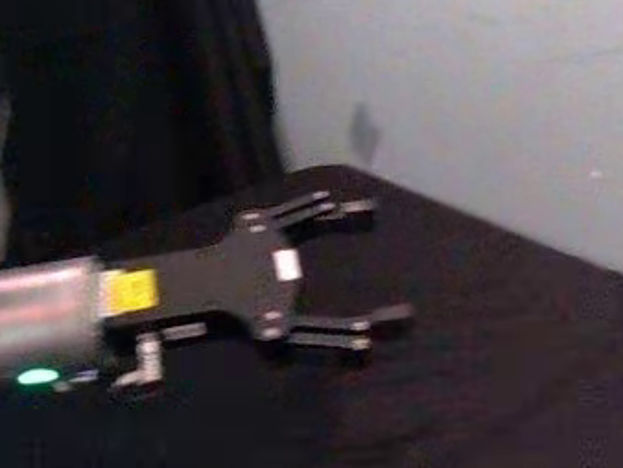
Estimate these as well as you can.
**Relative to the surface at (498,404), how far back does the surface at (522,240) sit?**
18.6 cm.

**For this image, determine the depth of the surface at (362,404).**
46.4 cm.

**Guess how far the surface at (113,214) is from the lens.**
96.9 cm.

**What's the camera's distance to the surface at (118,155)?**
95.5 cm.

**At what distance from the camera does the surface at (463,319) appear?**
53.1 cm.

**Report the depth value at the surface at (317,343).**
33.9 cm.

